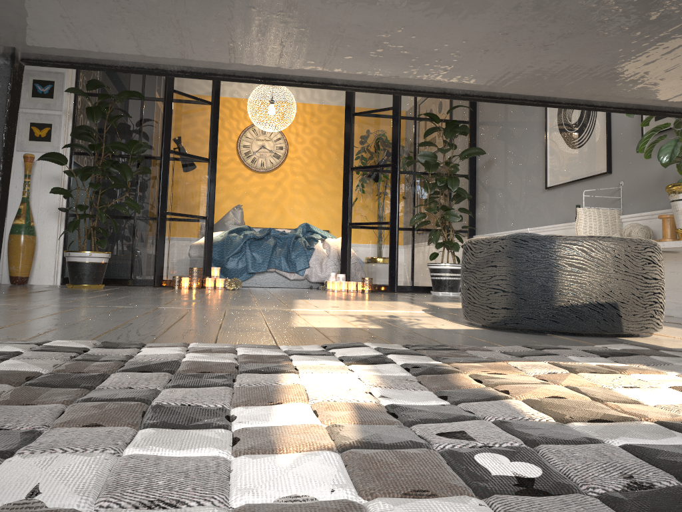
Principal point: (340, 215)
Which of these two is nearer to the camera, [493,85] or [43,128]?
[493,85]

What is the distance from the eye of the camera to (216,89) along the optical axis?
18.8ft

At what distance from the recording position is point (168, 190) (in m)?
5.21

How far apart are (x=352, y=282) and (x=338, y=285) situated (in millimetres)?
134

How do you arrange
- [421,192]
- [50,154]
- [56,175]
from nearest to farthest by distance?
[50,154], [56,175], [421,192]

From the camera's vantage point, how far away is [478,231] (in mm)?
6024

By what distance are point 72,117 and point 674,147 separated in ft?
16.2

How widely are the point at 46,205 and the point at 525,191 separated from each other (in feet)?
13.9

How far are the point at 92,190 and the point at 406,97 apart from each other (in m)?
3.22

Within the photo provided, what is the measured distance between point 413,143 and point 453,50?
17.9 feet

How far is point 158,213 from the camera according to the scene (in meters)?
5.13

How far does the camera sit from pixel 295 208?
847 centimetres

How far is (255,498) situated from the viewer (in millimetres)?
461

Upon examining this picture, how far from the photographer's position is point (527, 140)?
508 centimetres

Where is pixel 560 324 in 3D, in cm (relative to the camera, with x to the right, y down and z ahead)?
(72, 36, 194)

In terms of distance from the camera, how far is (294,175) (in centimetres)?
852

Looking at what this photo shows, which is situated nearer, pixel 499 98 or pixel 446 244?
pixel 499 98

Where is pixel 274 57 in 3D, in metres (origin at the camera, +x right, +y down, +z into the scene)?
(-0.08, -0.20, 0.73)

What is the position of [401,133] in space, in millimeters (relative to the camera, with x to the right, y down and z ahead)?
(626, -842, 6058)

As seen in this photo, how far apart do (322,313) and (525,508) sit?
2299mm

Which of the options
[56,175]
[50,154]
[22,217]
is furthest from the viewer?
[56,175]

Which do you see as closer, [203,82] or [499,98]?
[499,98]

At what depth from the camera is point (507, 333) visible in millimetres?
2015
